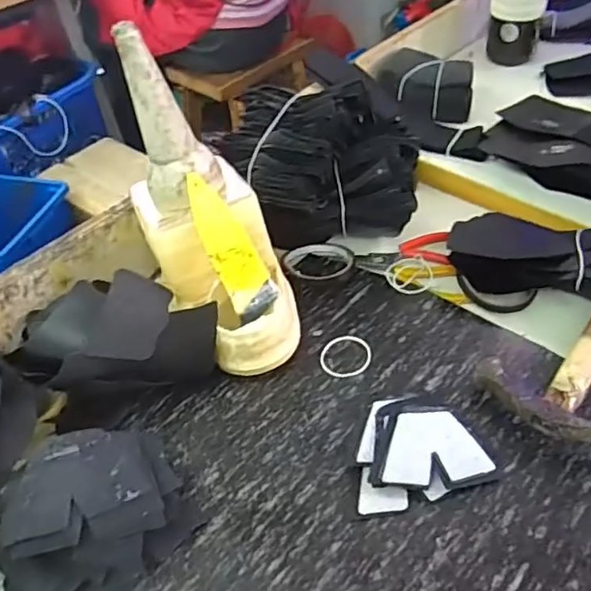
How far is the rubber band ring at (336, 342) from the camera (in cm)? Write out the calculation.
Edge pixels: (319, 357), (372, 357)
True size ≈ 4.9 cm
Size in pixels = 372 − 319 = 53 px
Focal length ≈ 570 px
Distance = focal length × true size / size in pixels = 570 × 4.9 / 53 = 52.7 cm
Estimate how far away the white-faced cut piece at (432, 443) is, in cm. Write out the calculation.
Edge pixels: (372, 466), (497, 466)
True size ≈ 9.9 cm
Size in pixels = 497 − 372 = 125 px
Distance = focal length × true size / size in pixels = 570 × 9.9 / 125 = 45.1 cm
